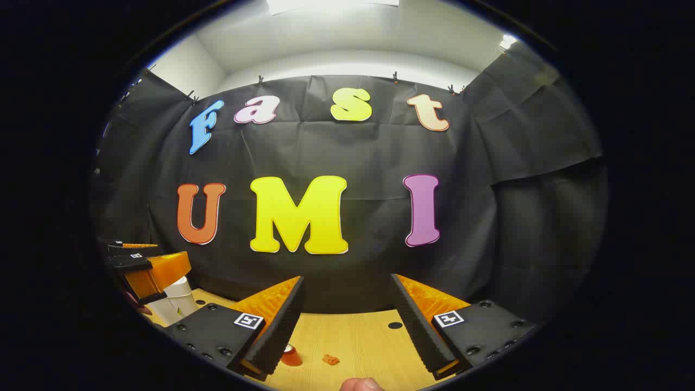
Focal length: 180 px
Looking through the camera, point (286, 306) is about 3.4 inches away.
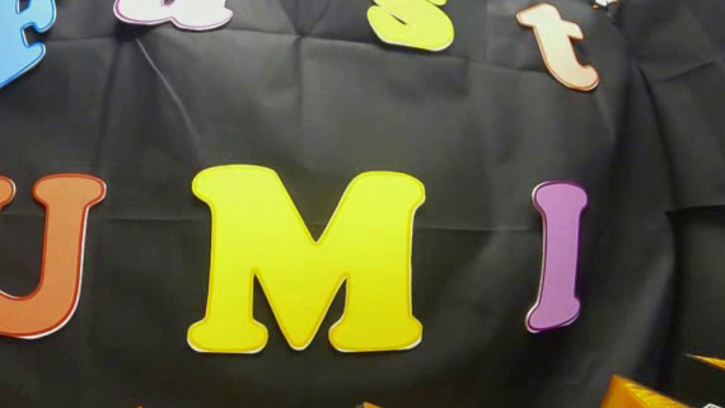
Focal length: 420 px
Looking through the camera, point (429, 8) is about 30.1 inches away.
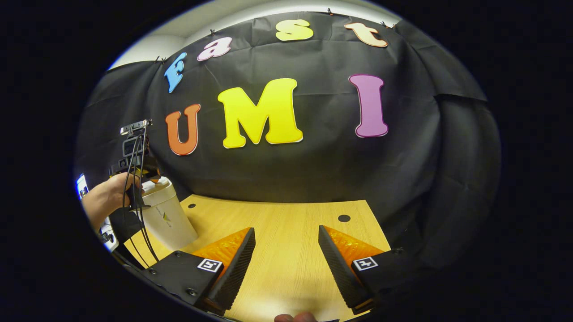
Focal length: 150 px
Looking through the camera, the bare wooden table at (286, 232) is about 19.4 inches away.
